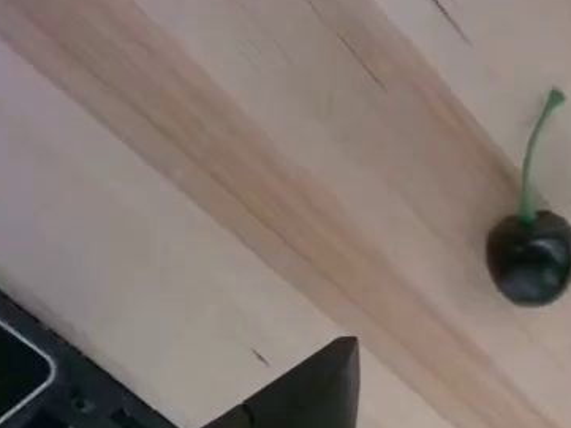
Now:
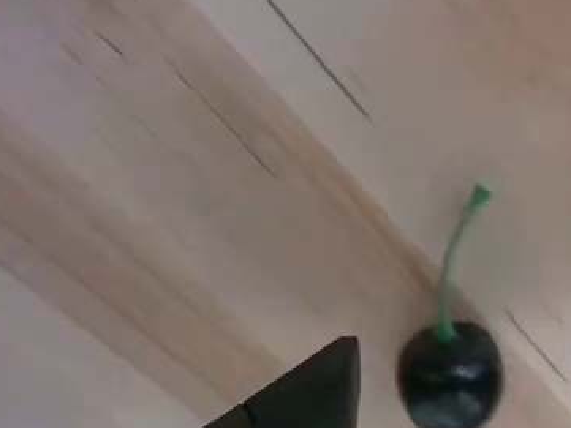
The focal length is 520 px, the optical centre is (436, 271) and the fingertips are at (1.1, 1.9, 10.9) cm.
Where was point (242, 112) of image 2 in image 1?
[362, 36]
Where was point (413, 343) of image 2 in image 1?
[499, 227]
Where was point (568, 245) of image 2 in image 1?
out of view
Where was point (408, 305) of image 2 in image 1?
[493, 199]
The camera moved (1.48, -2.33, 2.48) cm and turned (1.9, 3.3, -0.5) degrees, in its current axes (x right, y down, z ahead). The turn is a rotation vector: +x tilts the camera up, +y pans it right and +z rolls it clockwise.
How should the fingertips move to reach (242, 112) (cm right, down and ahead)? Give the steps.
In image 1: (362, 36)
Lens distortion: small
Corrected for the turn = (362, 36) rotated by (-1.9, -3.3, 0.5) degrees = (334, 54)
Disparity in x = 334 - 242 = 92 px
Pixels from centre = 334 - 436 = -102 px
Depth = (focal length · move right - pixels from centre · move ahead) / disparity = (520 · 1.48 - (-102) · 2.48) / 92 = (769.6 - (-252.96)) / 92 = 1022.56 / 92 = 11.1 cm
Right of the camera = (x - centre x) · depth / focal length = (242 - 436) · 11.1 / 520 = -4.1 cm
Down from the camera = (y - centre y) · depth / focal length = (112 - 271) · 11.1 / 520 = -3.4 cm
Offset = (right, down, depth) - fingertips = (-4.1, -3.4, 11.1) - (1.1, 1.9, 10.9) = (-5.2, -5.3, 0.2) cm
Between the fingers? no
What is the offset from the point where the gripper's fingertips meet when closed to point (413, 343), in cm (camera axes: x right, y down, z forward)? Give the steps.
In image 1: (499, 227)
Lens distortion: small
Corrected for the turn = (499, 227) rotated by (-1.9, -3.3, 0.5) degrees = (469, 245)
Disparity in y = 245 - 343 = -98 px
Pixels from centre = 245 - 271 = -26 px
Depth = (focal length · move down - pixels from centre · move ahead) / disparity = (520 · (-2.33) - (-26) · 2.48) / (-98) = (-1211.6 - (-64.48)) / (-98) = -1147.12 / (-98) = 11.7 cm
Right of the camera = (x - centre x) · depth / focal length = (413 - 436) · 11.7 / 520 = -0.5 cm
Down from the camera = (y - centre y) · depth / focal length = (343 - 271) · 11.7 / 520 = 1.6 cm
Offset = (right, down, depth) - fingertips = (-0.5, 1.6, 11.7) - (1.1, 1.9, 10.9) = (-1.6, -0.3, 0.8) cm
Between the fingers? maybe
